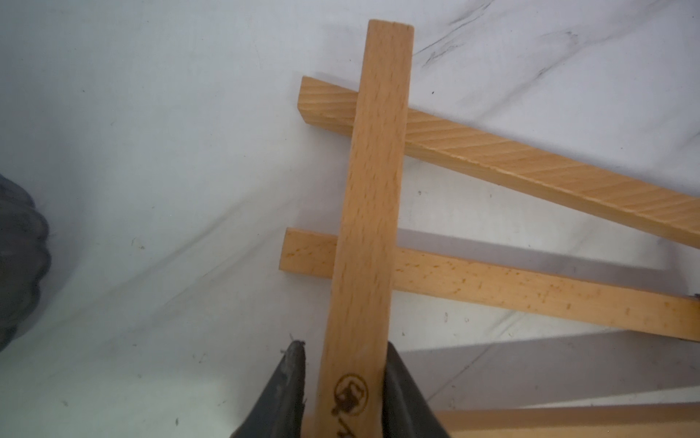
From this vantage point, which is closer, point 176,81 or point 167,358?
point 167,358

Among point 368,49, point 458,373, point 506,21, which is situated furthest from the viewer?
point 506,21

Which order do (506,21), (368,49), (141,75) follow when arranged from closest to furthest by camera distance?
(368,49), (141,75), (506,21)

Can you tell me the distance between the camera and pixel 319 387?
0.242ft

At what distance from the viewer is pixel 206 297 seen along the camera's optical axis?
12.3 centimetres

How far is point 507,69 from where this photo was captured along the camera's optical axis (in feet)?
0.534

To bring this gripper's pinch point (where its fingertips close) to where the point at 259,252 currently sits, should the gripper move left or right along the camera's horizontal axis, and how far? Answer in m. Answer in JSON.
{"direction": "left", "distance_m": 0.045}

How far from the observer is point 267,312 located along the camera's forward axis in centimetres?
12.3

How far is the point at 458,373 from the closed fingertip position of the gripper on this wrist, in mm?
68

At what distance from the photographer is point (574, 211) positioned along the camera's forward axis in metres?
0.146

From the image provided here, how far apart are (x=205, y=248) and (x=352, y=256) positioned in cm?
8.7

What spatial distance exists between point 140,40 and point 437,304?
0.738 feet

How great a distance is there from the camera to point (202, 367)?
11.7 cm

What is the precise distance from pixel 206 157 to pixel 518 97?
0.195m

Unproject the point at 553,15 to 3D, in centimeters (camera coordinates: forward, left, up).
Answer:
(17.5, -14.9, 13.4)

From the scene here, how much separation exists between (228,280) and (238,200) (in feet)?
0.130

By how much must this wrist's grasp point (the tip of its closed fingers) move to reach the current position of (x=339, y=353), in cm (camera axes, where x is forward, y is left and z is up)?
(-2.0, 0.2, 1.1)

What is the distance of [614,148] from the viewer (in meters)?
0.156

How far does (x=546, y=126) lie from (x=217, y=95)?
20.4 cm

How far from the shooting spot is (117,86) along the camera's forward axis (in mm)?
141

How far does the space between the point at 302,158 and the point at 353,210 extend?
6.7cm

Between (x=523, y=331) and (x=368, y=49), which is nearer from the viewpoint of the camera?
(x=368, y=49)

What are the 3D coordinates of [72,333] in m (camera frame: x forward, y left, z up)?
(0.115, 0.128, -0.052)

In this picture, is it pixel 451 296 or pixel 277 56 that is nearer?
pixel 451 296

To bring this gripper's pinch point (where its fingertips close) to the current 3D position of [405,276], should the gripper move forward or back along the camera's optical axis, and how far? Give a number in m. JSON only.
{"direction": "forward", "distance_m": 0.022}

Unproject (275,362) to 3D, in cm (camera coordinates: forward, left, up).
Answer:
(11.9, 3.4, -6.6)

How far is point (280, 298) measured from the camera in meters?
0.125
